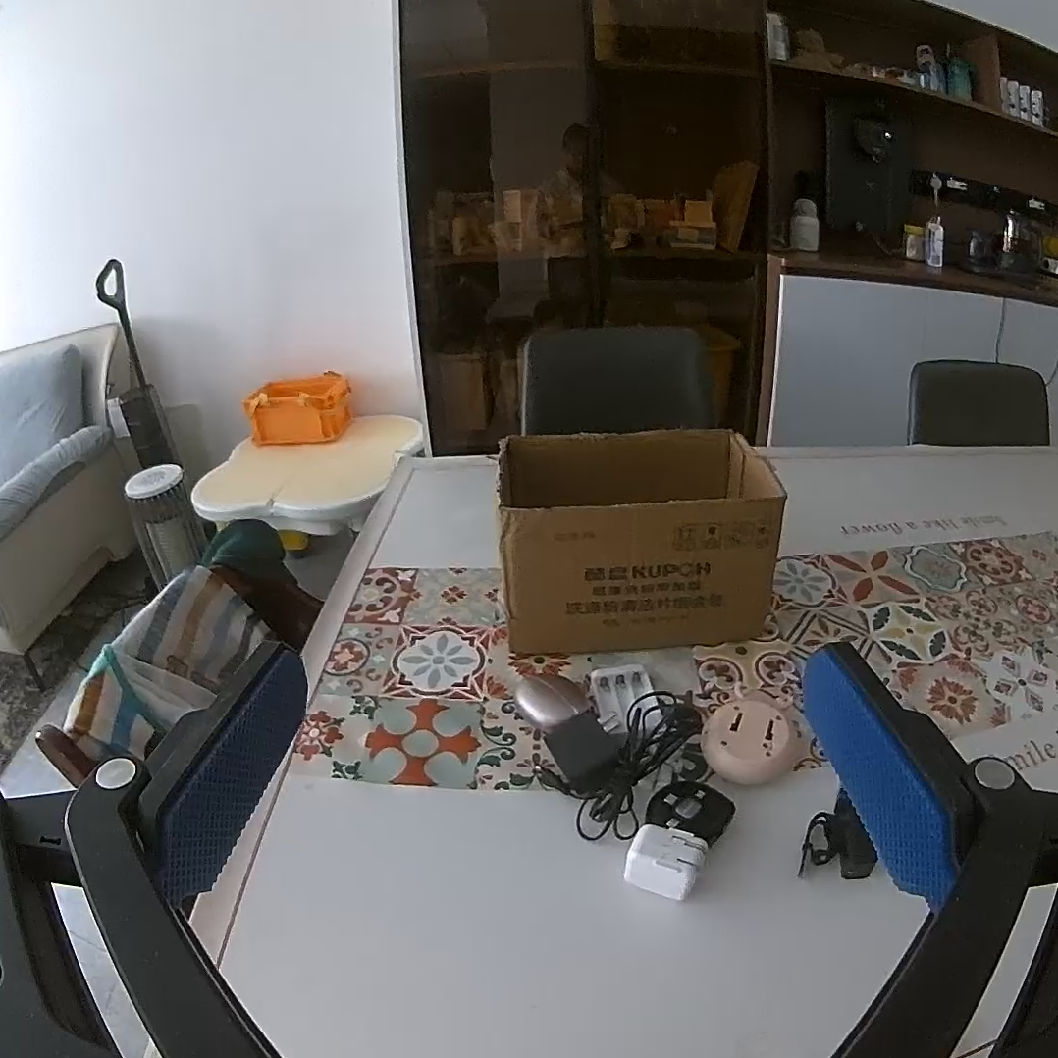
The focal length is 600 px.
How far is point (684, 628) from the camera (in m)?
0.504
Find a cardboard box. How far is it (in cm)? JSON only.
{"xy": [635, 541], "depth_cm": 46.4}
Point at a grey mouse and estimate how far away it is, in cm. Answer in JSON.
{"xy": [548, 700], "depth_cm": 43.9}
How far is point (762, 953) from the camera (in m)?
0.261
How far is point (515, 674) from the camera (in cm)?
50.3
